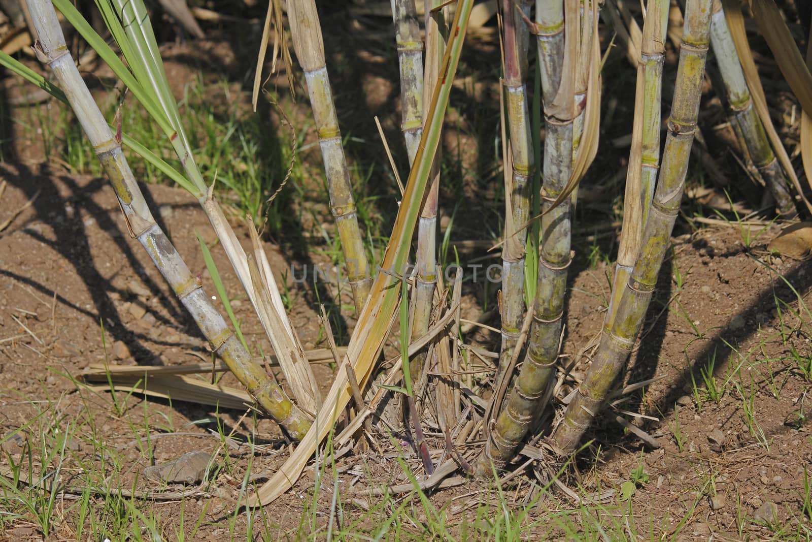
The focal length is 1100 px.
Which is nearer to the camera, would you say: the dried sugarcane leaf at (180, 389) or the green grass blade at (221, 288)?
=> green grass blade
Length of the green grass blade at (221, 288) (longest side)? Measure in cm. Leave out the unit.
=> 12.5
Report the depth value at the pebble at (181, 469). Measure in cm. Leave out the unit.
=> 110.5
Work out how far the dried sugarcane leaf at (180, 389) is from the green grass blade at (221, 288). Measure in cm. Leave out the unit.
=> 21.8
